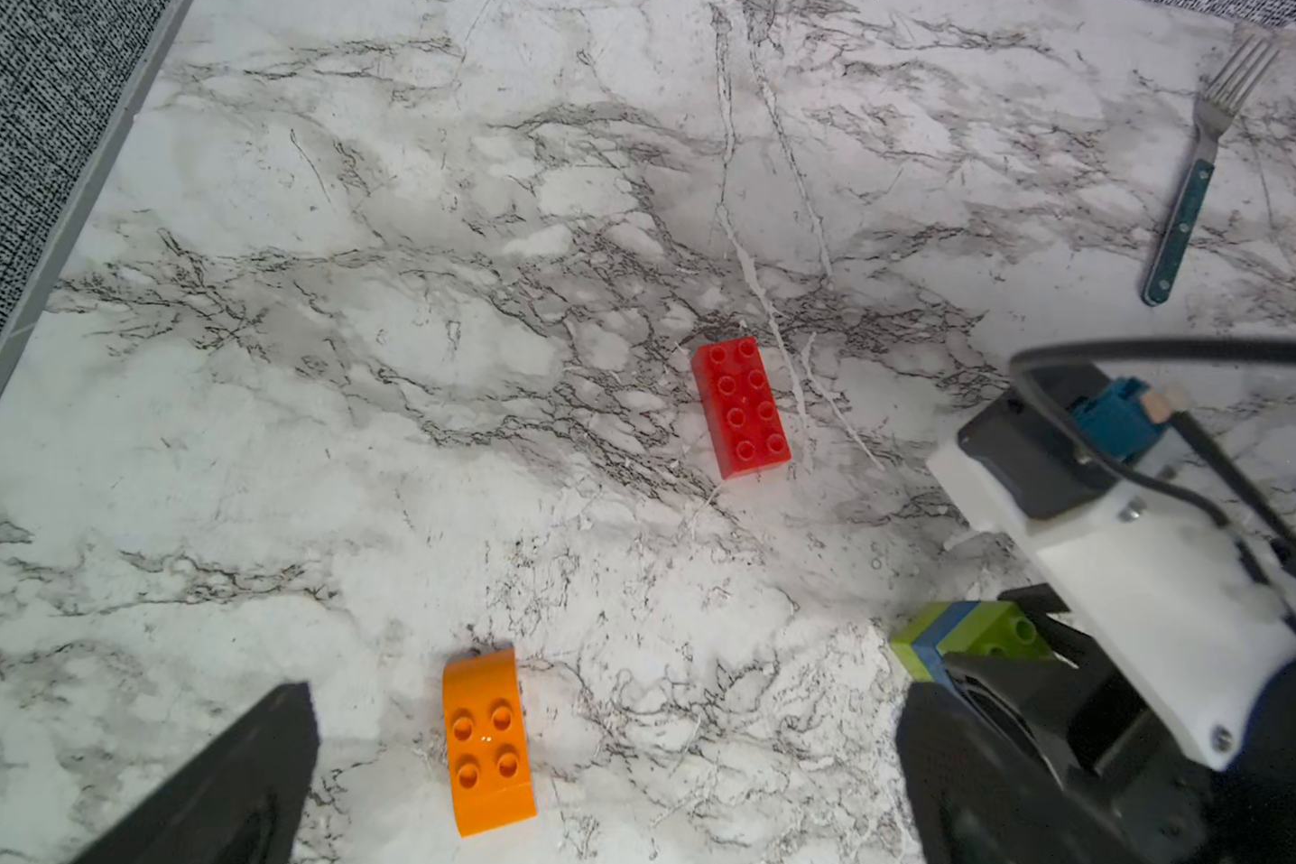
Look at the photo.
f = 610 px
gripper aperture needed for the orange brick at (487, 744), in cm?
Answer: Something like 3.2 centimetres.
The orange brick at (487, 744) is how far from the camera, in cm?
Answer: It's roughly 24.5 centimetres from the lens.
